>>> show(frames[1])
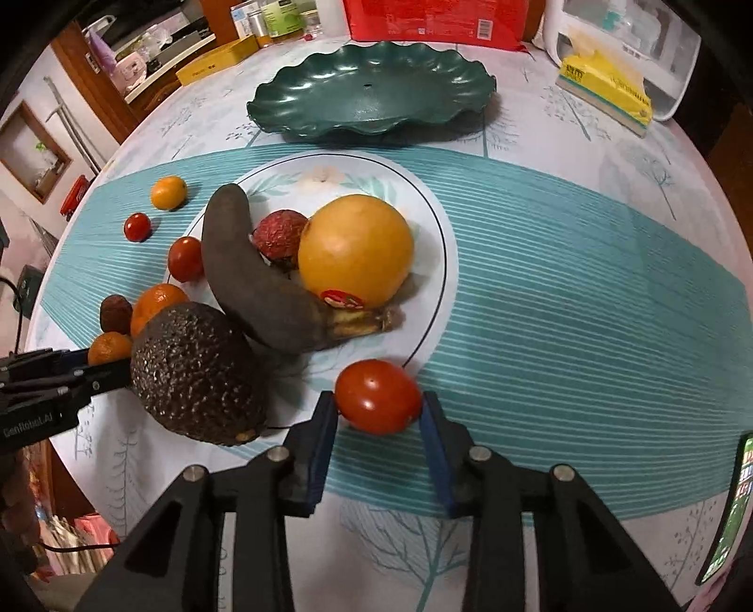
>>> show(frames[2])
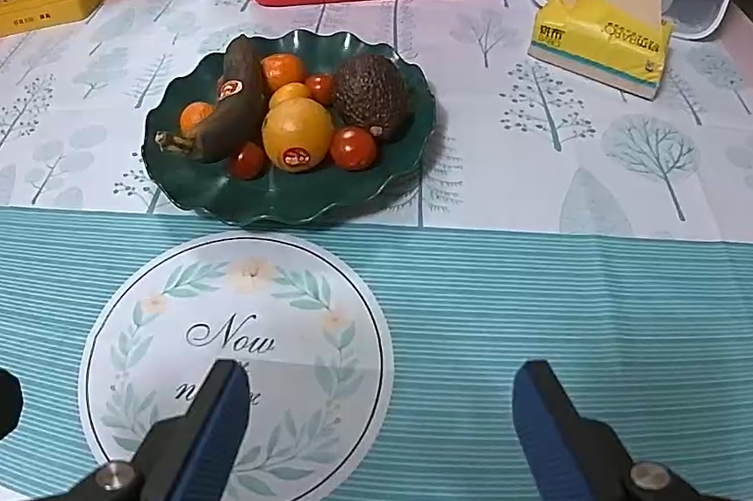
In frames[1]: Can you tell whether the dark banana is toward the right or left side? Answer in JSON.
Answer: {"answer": "left"}
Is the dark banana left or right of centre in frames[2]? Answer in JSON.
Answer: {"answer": "left"}
